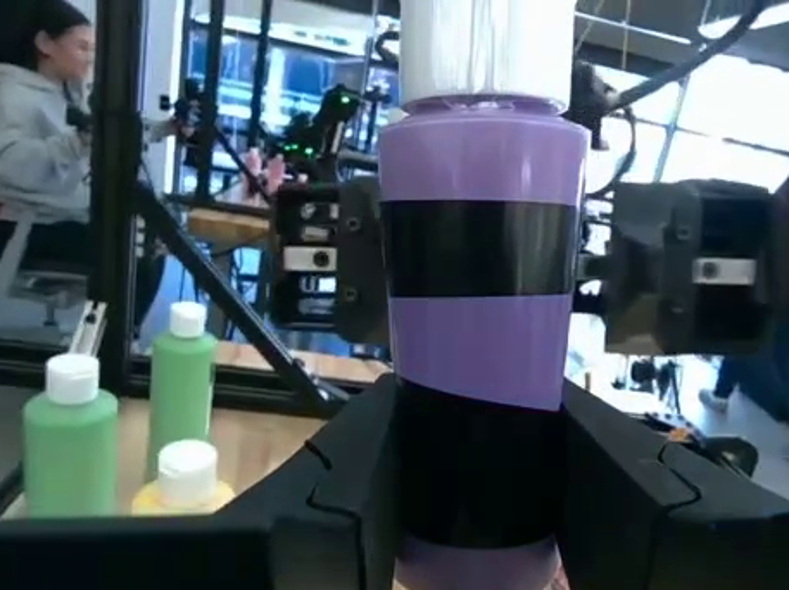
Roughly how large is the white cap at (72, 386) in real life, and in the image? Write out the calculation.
Real size ≈ 3.0 cm
Edge pixels: (72, 354), (72, 404)
Size in the image = 404 - 354 = 50 px
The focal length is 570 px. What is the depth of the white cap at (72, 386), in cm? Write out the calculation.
Depth = focal length * real size / size in the image = 570 * 3.0 / 50 = 34.2 cm
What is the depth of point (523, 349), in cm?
7.8
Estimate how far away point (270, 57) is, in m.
3.436
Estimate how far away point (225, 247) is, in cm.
155.4
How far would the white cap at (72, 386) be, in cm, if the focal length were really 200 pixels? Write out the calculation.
Depth = focal length * real size / size in the image = 200 * 3.0 / 50 = 12.0 cm
